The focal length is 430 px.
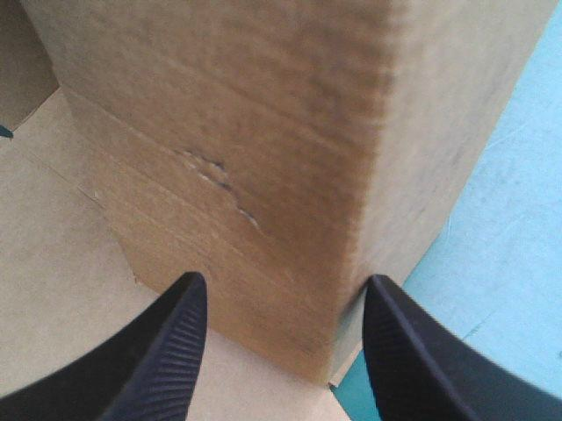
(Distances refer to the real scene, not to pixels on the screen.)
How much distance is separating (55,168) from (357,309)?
9.48 inches

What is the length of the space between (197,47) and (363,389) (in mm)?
184

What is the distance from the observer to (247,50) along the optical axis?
71 mm

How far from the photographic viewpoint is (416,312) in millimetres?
97

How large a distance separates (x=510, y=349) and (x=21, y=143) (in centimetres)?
32.5

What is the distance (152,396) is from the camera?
0.076m

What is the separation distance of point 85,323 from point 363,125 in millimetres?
233

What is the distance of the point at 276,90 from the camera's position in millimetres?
74

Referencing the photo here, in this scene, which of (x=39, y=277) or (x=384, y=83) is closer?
(x=384, y=83)

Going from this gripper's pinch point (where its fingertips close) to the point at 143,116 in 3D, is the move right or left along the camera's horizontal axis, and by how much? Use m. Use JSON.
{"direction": "left", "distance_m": 0.035}

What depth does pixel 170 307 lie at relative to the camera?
0.314ft

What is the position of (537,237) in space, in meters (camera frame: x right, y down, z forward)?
(0.129, 0.024, 0.220)

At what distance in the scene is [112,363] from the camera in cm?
7.5

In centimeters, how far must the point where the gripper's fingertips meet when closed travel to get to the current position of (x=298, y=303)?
0.6

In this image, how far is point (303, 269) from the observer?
11.1 centimetres

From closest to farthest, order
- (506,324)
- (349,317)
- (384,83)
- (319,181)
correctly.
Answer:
(384,83) → (319,181) → (349,317) → (506,324)

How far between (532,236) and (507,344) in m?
0.056

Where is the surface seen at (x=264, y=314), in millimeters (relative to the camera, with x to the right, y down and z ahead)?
(-5, 43, 151)

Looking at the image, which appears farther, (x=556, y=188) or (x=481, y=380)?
(x=556, y=188)

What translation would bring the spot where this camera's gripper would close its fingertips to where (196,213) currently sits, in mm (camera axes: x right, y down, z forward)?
(-26, -25, 4)

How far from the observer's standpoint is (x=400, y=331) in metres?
0.090

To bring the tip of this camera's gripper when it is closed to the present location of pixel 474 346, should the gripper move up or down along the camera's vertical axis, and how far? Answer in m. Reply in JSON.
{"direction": "down", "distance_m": 0.042}

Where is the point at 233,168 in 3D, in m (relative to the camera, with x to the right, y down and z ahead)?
(-0.011, -0.005, 0.099)

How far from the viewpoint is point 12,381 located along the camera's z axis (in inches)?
9.49

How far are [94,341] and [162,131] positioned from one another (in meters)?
0.184

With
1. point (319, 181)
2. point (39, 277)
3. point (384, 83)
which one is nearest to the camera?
point (384, 83)

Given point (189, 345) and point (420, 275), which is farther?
point (420, 275)
